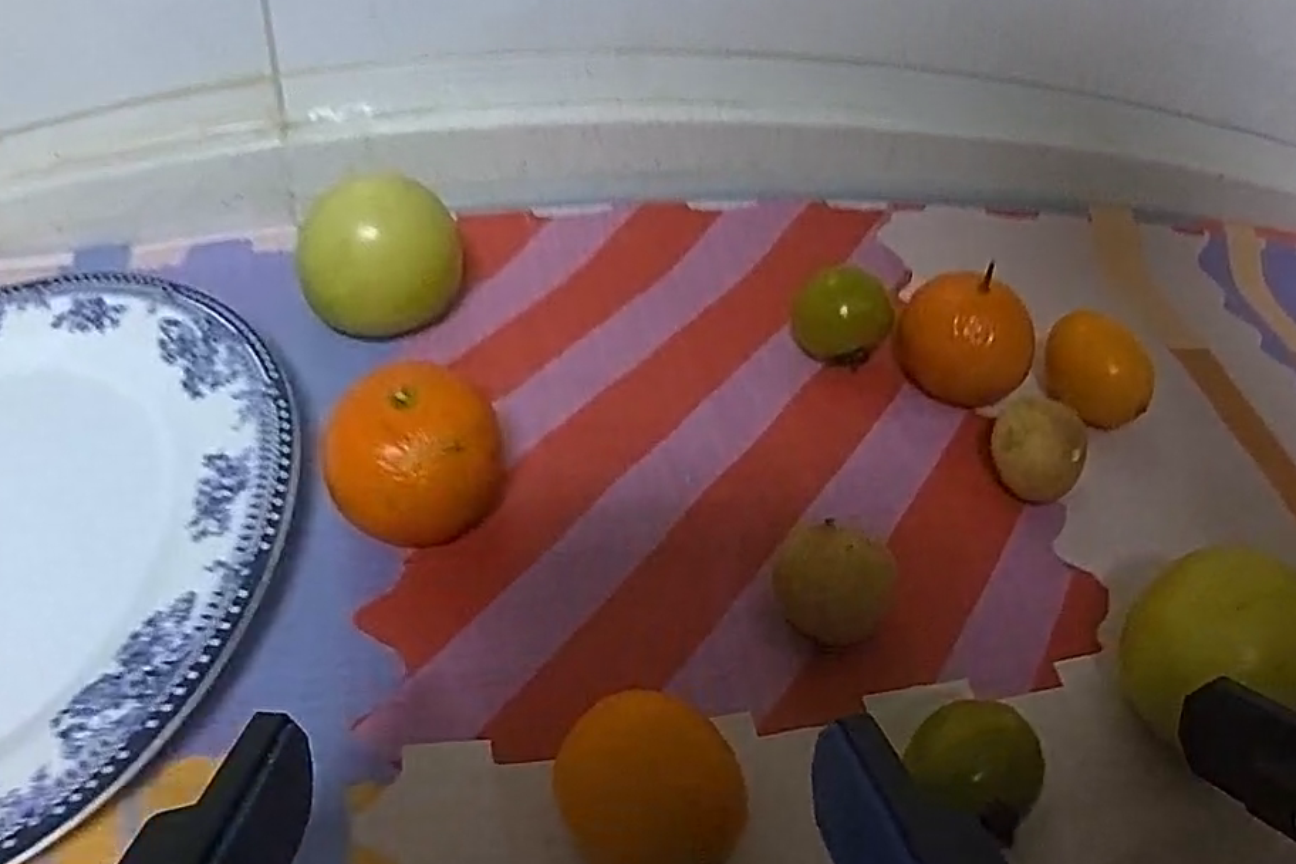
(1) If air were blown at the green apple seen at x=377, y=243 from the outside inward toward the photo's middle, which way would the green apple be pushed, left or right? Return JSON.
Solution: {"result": "right"}
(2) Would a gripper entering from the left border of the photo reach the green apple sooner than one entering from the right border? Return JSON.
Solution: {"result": "yes"}
